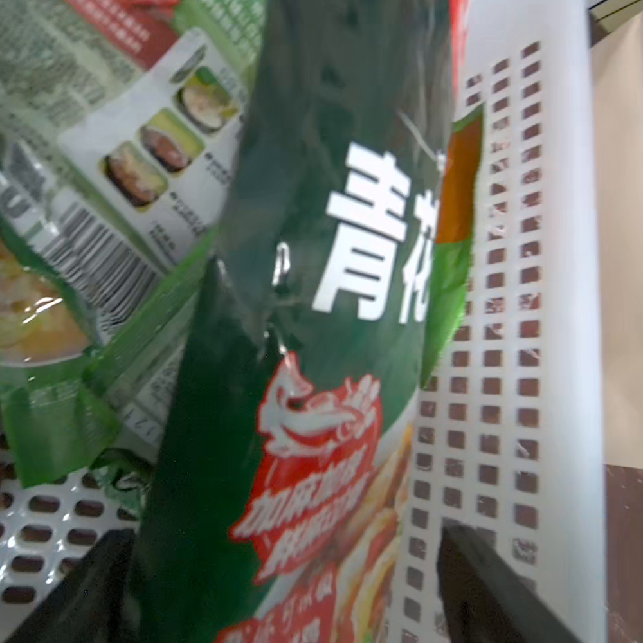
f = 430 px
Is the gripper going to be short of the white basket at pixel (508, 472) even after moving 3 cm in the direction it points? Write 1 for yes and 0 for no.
1

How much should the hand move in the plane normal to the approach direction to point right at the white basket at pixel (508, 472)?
7.9 cm right, then 3.4 cm down.

